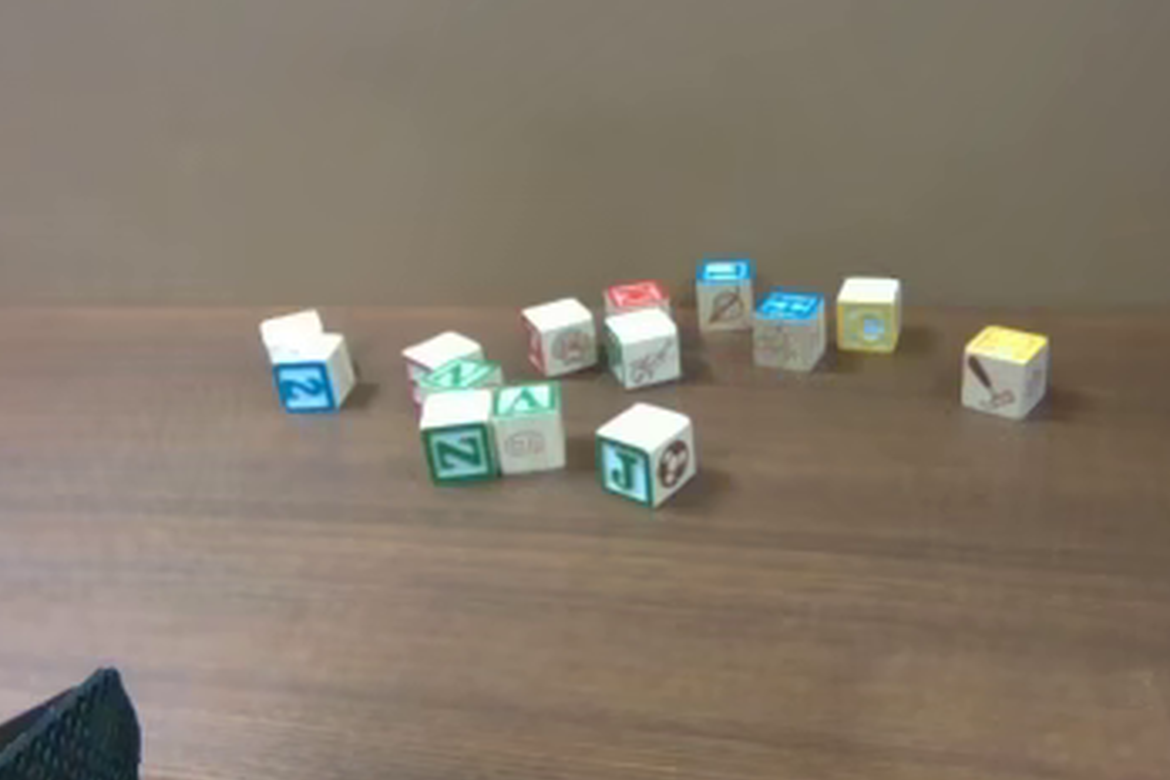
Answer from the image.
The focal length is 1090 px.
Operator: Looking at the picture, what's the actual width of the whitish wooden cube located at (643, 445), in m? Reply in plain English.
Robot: The whitish wooden cube located at (643, 445) has a width of 0.04 metres.
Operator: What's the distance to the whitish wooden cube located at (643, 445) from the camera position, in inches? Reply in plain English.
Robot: Looking through the camera, the whitish wooden cube located at (643, 445) is about 18 inches away.
